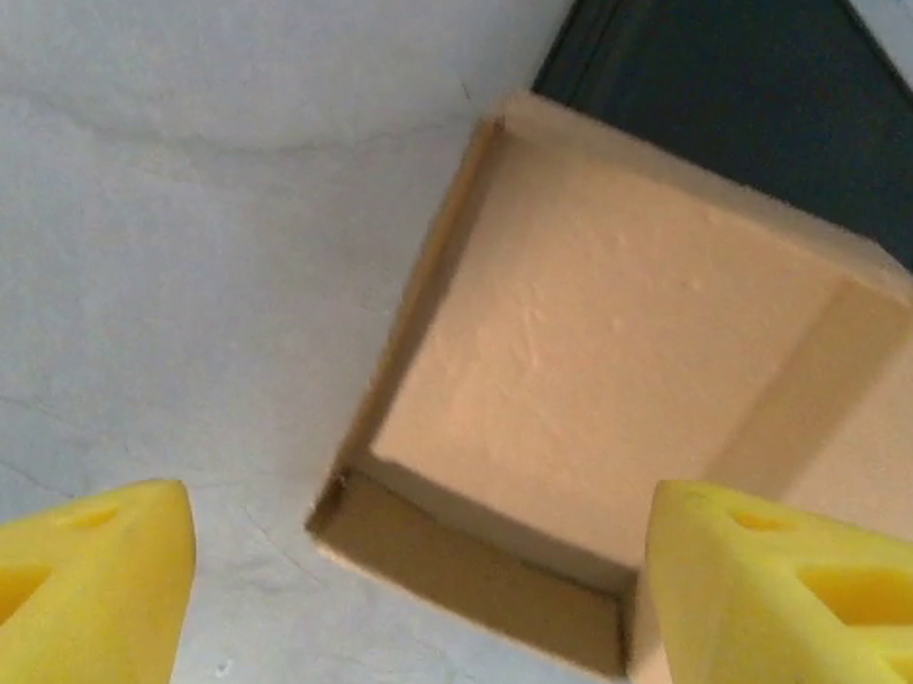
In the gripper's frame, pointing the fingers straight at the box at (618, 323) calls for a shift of 0.08 m to the right and 0.09 m down.
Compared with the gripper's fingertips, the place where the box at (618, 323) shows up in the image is higher.
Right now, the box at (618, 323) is 0.22 m from the gripper tips.
